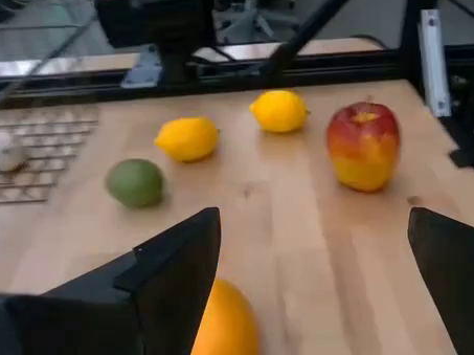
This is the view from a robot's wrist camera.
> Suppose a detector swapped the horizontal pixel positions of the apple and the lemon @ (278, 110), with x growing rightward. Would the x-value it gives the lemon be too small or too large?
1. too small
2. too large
2. too large
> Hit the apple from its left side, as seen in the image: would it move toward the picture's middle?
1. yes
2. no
2. no
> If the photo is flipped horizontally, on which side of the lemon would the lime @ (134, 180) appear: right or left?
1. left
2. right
2. right
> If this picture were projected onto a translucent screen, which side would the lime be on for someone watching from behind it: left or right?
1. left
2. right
2. right
